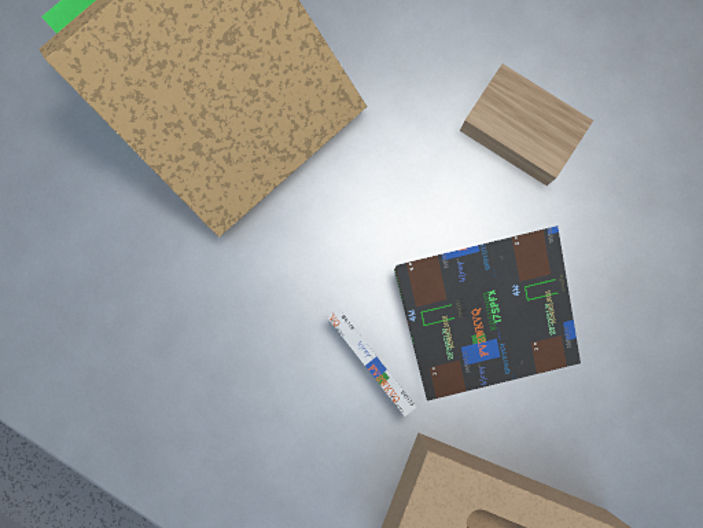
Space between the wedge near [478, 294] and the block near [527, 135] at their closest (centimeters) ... 3 cm
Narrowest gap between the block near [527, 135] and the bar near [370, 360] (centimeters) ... 14 cm
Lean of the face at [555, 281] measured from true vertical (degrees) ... 71 deg
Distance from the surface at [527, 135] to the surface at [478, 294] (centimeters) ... 11 cm
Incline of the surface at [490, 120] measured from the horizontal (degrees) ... 0 deg
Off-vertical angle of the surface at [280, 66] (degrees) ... 45 deg
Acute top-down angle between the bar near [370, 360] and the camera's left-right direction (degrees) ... 52 deg
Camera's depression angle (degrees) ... 84 deg
